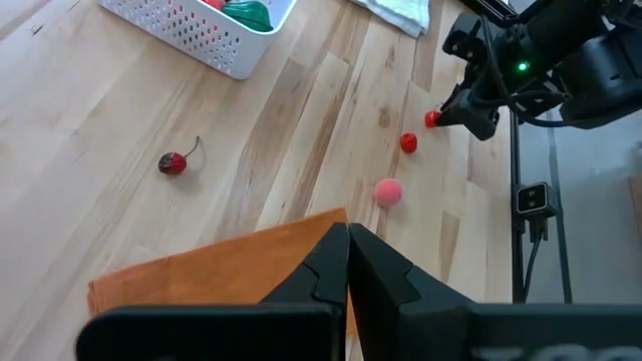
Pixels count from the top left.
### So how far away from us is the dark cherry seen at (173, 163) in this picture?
11.3 inches

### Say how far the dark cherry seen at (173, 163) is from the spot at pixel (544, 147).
106.1 inches

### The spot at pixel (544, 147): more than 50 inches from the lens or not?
yes

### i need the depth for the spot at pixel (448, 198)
17.7 inches

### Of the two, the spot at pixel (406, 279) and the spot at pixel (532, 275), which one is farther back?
the spot at pixel (532, 275)

